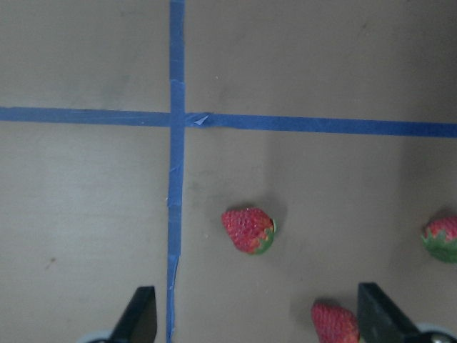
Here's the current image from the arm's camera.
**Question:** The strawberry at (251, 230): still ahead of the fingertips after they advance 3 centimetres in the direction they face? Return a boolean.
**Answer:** True

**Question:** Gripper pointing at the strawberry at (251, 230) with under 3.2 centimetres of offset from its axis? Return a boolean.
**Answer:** True

